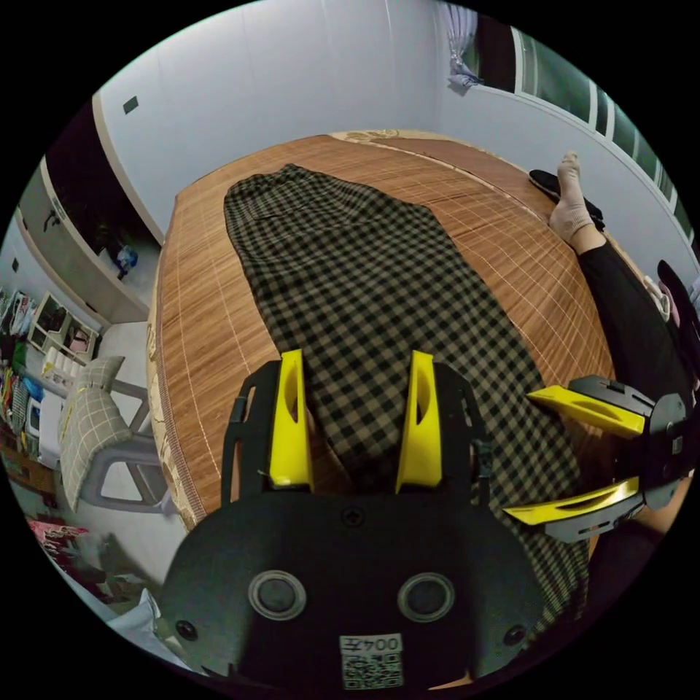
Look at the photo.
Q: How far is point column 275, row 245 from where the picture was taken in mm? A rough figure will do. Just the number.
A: 242
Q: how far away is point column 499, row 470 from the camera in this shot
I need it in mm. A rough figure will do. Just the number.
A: 128
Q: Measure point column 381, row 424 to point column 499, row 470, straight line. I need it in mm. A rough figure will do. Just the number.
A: 110
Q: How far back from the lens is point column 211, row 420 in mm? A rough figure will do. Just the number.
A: 165
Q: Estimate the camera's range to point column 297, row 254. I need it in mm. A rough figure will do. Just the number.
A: 235
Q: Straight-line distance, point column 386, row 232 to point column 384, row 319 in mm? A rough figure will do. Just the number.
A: 144
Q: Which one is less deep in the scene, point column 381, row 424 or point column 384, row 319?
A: point column 381, row 424
